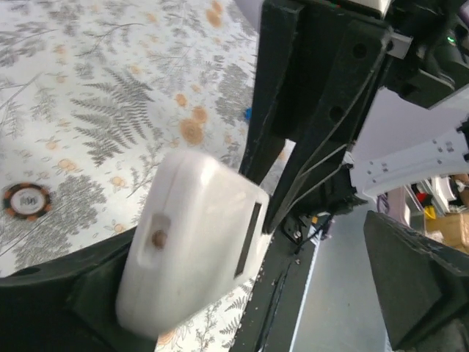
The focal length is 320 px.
how far is the poker chip away from the gripper tips
=> My estimate: 12.5 inches.
